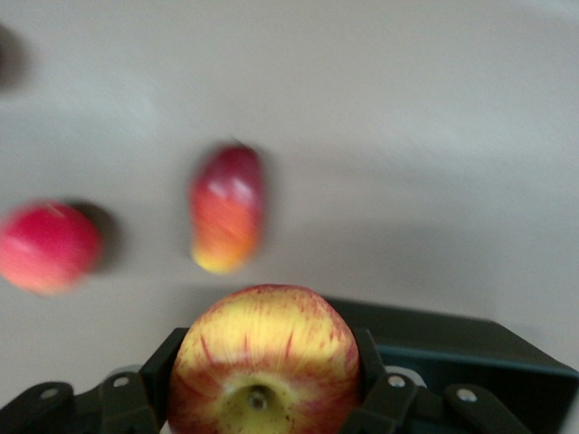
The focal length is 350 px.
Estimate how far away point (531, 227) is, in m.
0.382
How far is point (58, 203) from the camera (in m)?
0.311
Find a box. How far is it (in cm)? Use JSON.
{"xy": [451, 349], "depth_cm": 30.8}
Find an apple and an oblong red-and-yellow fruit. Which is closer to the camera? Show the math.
Apple: pixel (265, 363), depth ~ 11.8 cm
Oblong red-and-yellow fruit: pixel (227, 220), depth ~ 30.0 cm
Compare the depths: 11.8 < 30.0
Answer: apple
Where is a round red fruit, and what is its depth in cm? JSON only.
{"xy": [48, 246], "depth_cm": 28.7}
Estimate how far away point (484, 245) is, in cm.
38.3
